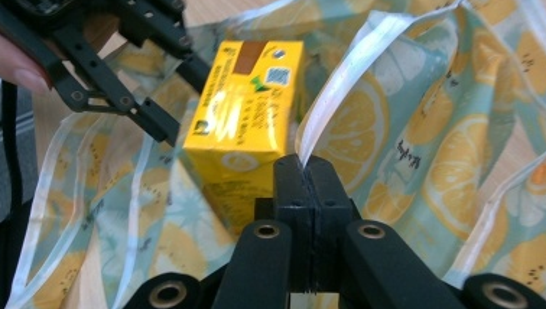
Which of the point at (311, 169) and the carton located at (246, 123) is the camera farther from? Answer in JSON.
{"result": "carton located at (246, 123)"}

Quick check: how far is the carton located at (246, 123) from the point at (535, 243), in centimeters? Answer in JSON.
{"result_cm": 20.0}

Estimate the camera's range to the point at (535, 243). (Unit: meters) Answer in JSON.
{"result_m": 0.195}

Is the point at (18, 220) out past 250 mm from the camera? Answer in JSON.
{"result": true}

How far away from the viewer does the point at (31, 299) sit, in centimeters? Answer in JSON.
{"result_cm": 21.9}

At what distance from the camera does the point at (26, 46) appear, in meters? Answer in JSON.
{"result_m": 0.149}

